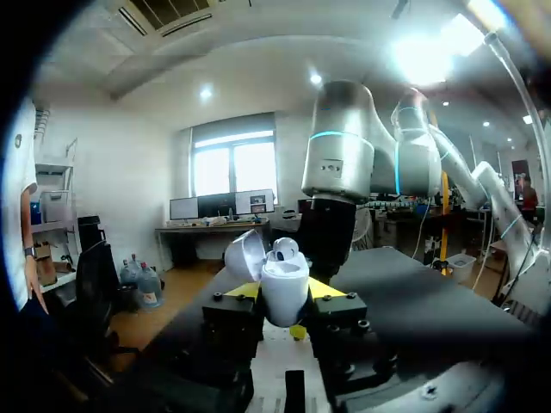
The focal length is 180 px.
So which is further, pixel (156,120) or pixel (133,248)? Tell me briefly.
=> Probably pixel (156,120).
Which object lies further away from the lens, pixel (368,216) or pixel (320,196)? Tell me briefly.
=> I think pixel (368,216).
Find the difference in distance from the camera, pixel (198,76) versus pixel (361,221). Tell me briefly.
=> Just about 42.8 cm.
If I'm looking through this camera, how far away is pixel (269,355)? Tell me briefly.
=> The camera is 20.2 cm from pixel (269,355).
Kindly provide the distance between pixel (361,221) and pixel (198,76). Tell me briefly.
=> Somewhere around 233.1 cm.
